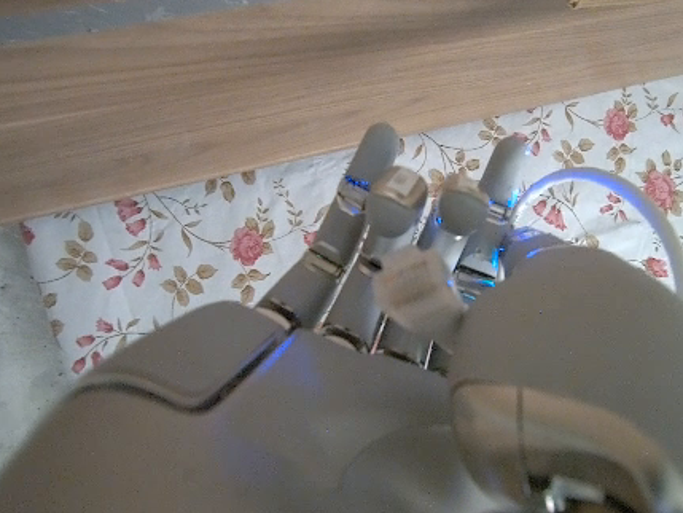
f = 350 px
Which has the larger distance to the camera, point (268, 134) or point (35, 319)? point (35, 319)
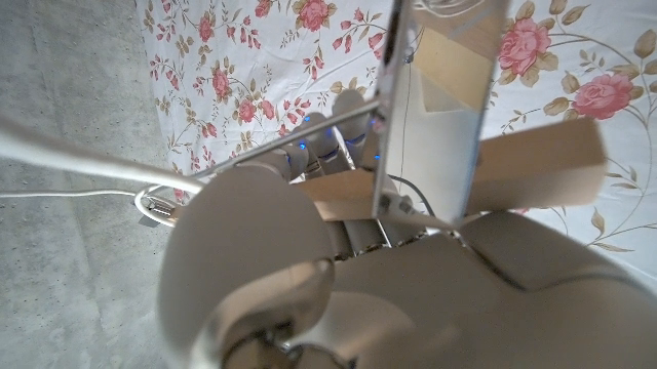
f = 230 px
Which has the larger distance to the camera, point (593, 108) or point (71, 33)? point (71, 33)
